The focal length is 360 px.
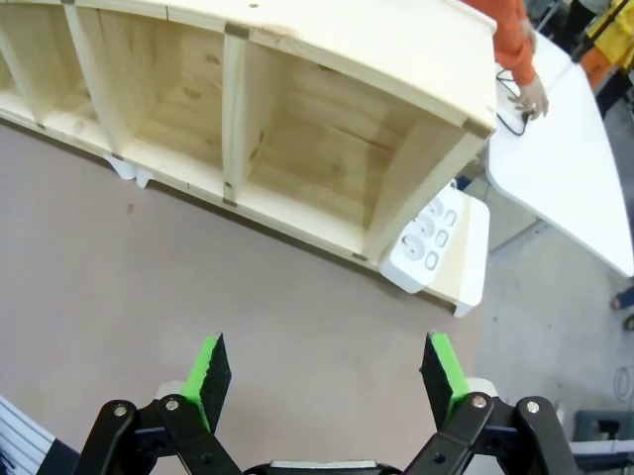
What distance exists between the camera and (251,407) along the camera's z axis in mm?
430

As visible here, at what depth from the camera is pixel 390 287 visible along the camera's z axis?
54.2cm

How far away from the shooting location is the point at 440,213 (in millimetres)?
510

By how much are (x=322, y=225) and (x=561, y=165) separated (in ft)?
2.582

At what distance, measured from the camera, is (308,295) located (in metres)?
0.510

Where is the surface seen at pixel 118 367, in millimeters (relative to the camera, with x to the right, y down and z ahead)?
(-264, 162, 408)

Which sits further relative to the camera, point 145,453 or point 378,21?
point 378,21

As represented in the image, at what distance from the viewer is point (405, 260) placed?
1.507 ft

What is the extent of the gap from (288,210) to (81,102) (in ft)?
1.307

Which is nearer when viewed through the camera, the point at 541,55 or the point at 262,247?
the point at 262,247

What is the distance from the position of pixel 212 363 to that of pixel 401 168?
373mm

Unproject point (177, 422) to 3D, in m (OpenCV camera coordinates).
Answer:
(-0.037, 0.047, 0.084)

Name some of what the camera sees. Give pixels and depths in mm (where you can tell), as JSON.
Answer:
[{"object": "white side table", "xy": [565, 178], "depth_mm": 811}, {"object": "thin black cable", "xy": [506, 125]}]

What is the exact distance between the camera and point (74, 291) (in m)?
0.430

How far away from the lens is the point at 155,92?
0.467 metres

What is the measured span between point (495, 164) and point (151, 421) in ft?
2.723

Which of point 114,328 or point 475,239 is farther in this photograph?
point 475,239

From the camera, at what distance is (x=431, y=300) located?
1.803 ft
